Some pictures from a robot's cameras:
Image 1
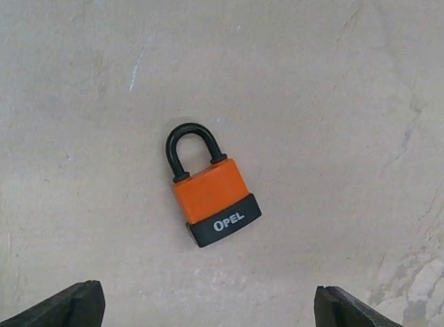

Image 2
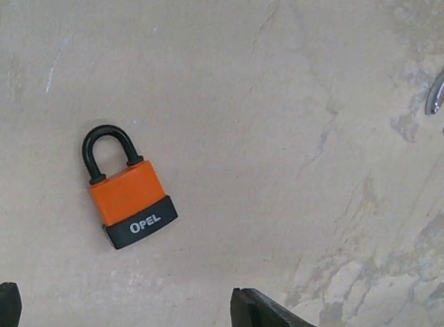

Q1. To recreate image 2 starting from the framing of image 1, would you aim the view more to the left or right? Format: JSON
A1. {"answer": "right"}

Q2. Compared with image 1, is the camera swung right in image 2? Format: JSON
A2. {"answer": "yes"}

